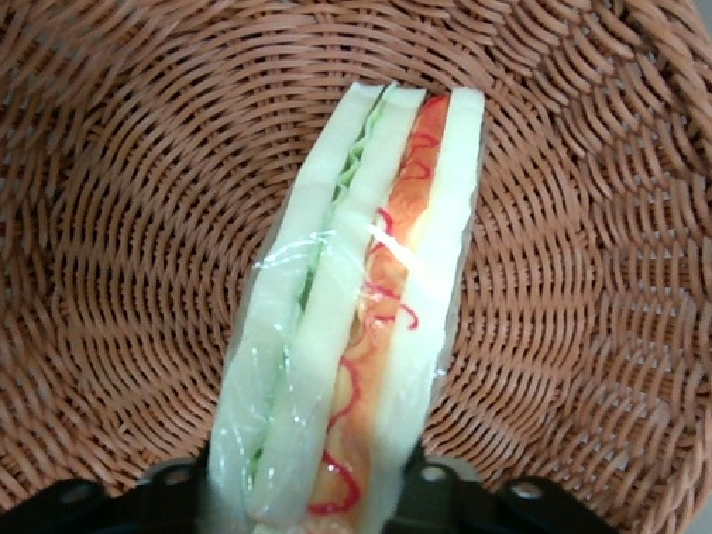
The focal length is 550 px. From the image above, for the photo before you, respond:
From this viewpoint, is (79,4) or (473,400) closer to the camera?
(79,4)

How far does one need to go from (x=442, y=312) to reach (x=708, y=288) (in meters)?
0.101

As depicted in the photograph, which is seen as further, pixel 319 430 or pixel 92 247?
pixel 92 247

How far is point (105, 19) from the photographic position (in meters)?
0.181

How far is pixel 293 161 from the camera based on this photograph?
0.211 meters

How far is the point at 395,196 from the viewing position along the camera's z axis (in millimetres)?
152

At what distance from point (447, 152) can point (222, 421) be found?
3.84 inches

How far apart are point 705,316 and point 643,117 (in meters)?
0.068

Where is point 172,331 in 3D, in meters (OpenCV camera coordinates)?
(-0.076, 0.027, 0.229)

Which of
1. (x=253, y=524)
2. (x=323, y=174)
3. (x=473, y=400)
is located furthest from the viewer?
(x=473, y=400)

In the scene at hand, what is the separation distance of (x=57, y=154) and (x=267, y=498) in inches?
6.28

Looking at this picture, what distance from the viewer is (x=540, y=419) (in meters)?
0.226

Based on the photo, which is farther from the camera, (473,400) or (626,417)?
(473,400)

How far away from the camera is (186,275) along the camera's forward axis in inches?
8.81

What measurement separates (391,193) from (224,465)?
8.2cm

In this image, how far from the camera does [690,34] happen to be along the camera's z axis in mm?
153

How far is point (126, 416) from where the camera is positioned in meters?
0.237

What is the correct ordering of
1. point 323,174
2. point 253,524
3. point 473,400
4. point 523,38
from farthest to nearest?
point 473,400, point 523,38, point 323,174, point 253,524

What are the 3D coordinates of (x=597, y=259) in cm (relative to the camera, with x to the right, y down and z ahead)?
(9.3, -0.3, 20.9)

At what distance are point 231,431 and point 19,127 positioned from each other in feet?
0.469

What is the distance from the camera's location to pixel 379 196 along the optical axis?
15.2cm

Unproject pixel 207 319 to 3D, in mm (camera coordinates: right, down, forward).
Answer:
(-61, 22, 228)

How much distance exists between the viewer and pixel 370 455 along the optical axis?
118 millimetres
